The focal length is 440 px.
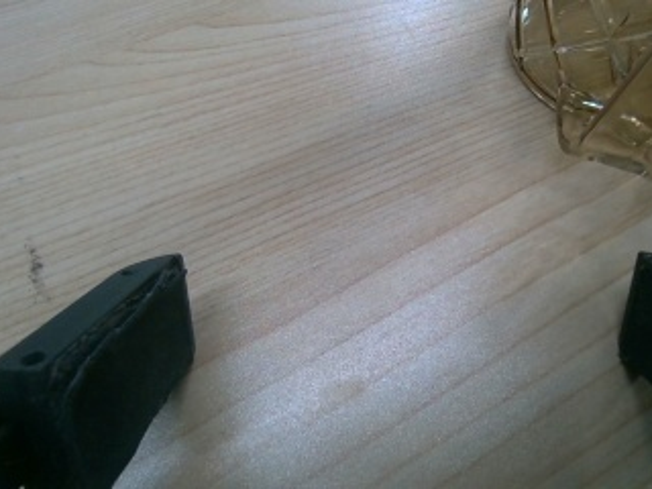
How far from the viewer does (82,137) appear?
13.0 centimetres

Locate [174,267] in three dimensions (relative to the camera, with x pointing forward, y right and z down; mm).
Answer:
(82, -27, 4)

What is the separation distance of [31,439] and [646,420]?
0.11m

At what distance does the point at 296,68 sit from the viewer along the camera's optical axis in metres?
0.14

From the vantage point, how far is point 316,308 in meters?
0.11

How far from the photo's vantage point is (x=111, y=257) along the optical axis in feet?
0.38

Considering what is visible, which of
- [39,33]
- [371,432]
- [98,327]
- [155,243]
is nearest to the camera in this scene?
[98,327]

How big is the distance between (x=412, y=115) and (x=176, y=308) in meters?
0.09

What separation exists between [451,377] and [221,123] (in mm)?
94

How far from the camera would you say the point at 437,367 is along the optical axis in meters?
0.10

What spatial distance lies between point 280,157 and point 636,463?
11.2 cm

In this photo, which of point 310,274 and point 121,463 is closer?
point 121,463

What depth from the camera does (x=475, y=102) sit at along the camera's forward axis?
0.13 m

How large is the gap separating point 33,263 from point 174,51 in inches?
2.99

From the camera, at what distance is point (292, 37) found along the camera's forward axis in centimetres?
14.5

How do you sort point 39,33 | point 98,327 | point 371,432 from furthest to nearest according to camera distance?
point 39,33 > point 371,432 > point 98,327

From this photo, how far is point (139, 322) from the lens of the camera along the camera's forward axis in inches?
2.82

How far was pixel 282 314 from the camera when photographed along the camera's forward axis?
10.6 centimetres

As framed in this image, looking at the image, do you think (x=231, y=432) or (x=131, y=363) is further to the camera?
(x=231, y=432)

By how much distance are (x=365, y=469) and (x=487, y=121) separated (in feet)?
0.33

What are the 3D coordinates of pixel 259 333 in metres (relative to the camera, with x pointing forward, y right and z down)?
(0.105, -0.015, 0.021)

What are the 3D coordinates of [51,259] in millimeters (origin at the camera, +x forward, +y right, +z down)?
(115, -68, 4)

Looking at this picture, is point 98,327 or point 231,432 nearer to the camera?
point 98,327
